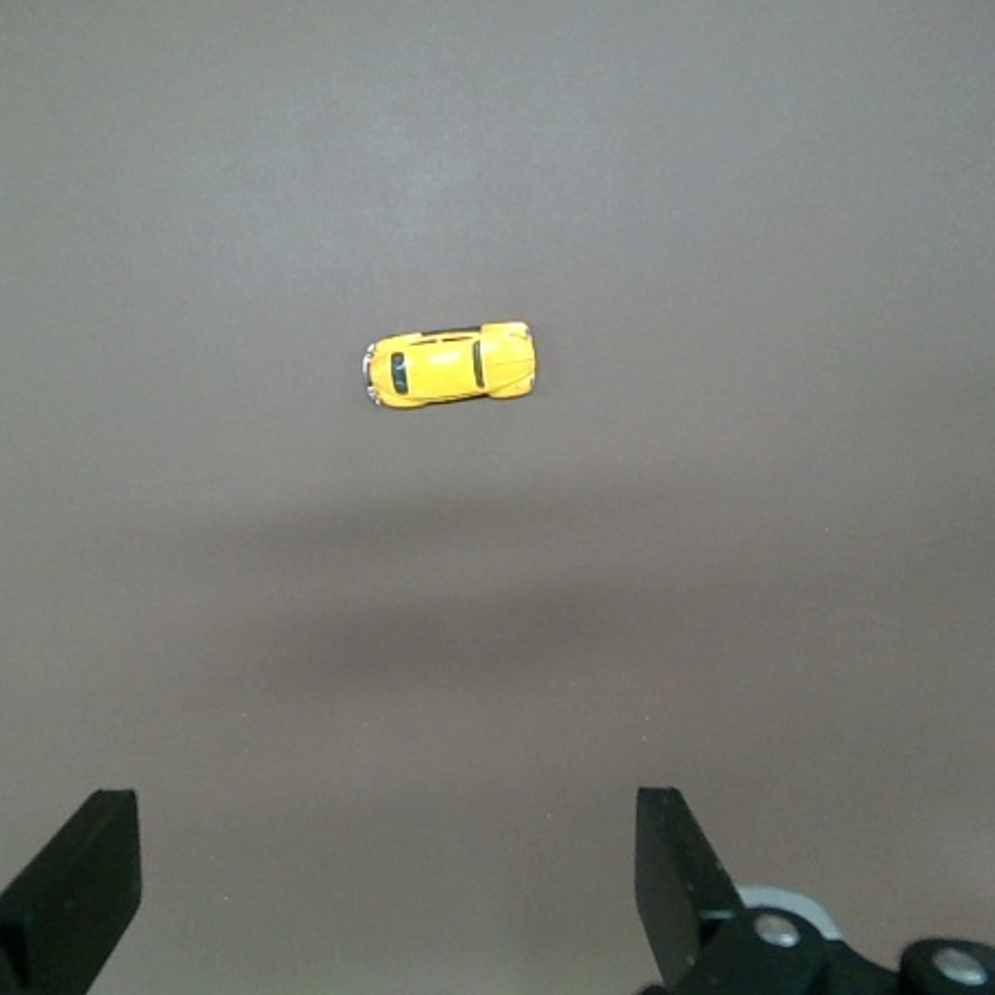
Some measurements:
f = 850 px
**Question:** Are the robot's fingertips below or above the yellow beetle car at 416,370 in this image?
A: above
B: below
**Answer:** B

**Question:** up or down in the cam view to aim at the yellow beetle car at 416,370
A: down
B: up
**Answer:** B

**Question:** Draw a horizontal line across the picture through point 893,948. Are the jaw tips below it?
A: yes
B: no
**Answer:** B

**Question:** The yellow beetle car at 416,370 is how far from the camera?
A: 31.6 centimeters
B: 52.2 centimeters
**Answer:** B

